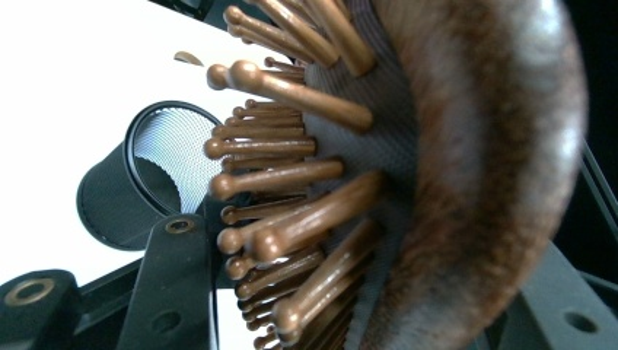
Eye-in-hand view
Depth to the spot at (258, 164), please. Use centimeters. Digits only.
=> 8.6
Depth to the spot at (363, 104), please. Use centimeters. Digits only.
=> 7.0
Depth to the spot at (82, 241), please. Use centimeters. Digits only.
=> 23.2
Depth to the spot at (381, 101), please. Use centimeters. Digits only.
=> 6.5
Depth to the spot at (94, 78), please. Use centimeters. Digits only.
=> 28.2
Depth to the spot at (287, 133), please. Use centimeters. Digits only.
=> 9.0
